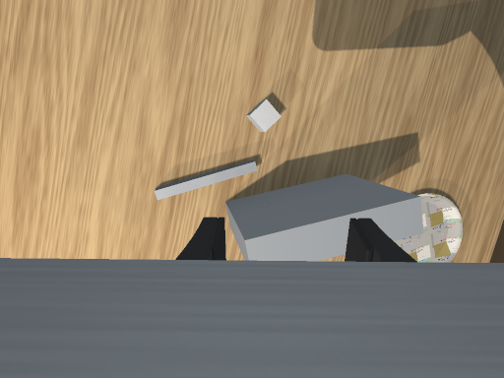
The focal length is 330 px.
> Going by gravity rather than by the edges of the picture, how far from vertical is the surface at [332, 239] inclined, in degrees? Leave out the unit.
90
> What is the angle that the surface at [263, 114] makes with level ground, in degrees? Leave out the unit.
0
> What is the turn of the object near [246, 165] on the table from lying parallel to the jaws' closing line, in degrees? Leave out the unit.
15
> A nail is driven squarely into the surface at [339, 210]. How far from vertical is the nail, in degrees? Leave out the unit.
90
